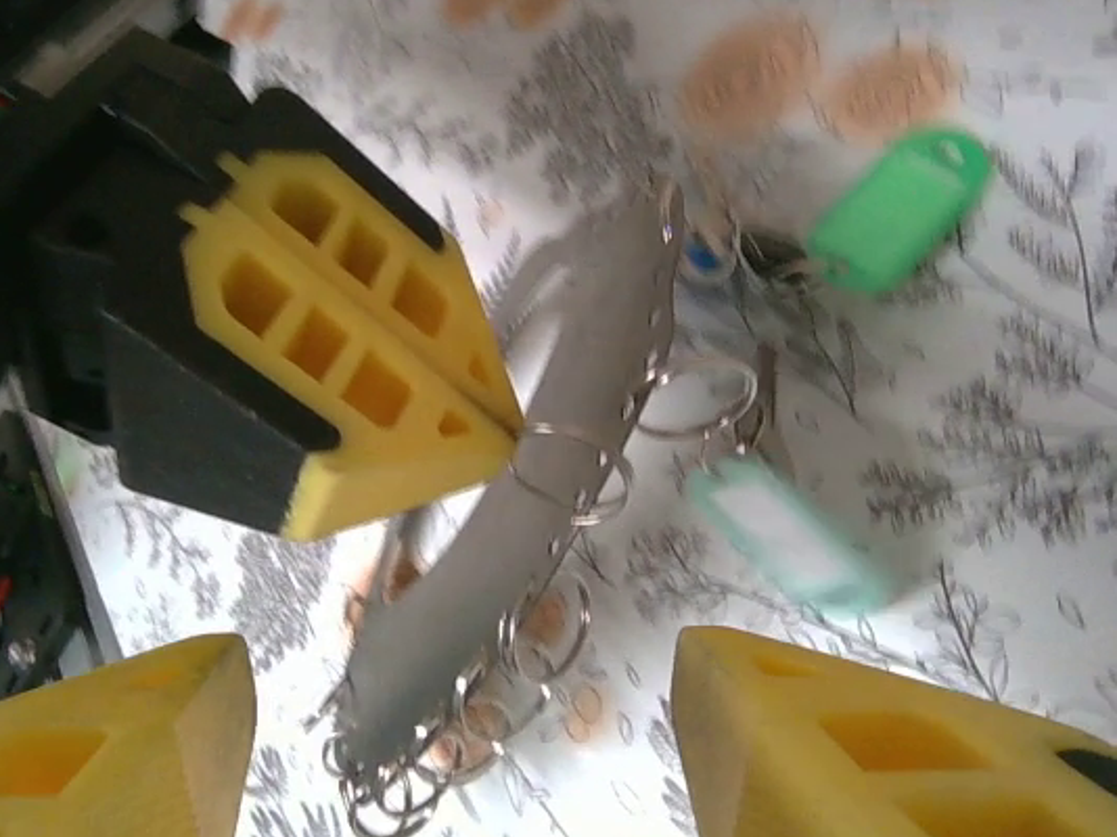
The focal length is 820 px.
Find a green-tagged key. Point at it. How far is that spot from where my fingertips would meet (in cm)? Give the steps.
Where the fingertips would meet: at (464, 668), depth ≈ 9.3 cm
Green-tagged key: at (869, 243), depth ≈ 18.5 cm
Forward = object depth - fingertip depth = 18.5 - 9.3 = 9.2 cm
Right of the fingertips ≈ 9.3 cm
Down from the fingertips ≈ -6.1 cm
Total distance = √(forward² + right² + down²) = √(9.2² + 9.3² + (-6.1)²) = 14.4 cm
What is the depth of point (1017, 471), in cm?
16.0
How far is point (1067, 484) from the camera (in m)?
0.15
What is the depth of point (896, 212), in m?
0.18
